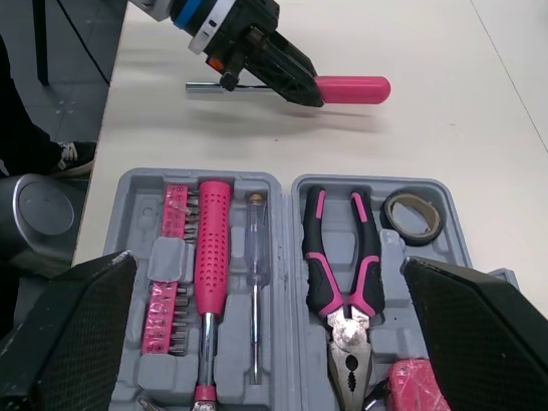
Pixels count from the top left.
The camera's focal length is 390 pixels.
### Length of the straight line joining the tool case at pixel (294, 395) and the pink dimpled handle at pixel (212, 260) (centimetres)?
I get 9.6 cm.

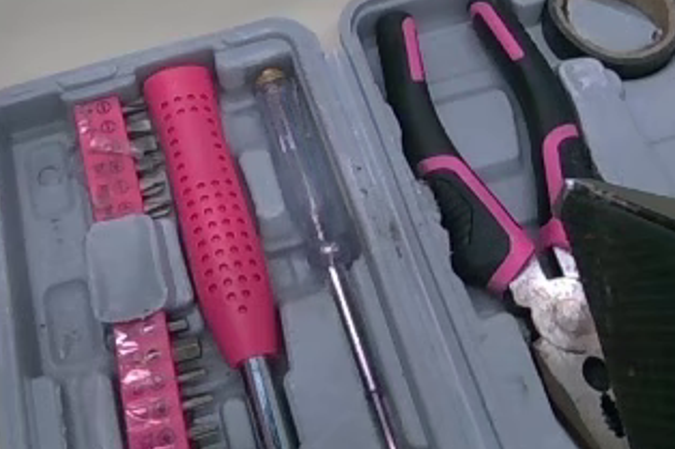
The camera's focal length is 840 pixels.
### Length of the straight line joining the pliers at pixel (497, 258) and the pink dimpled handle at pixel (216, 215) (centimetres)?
I get 8.0 cm.

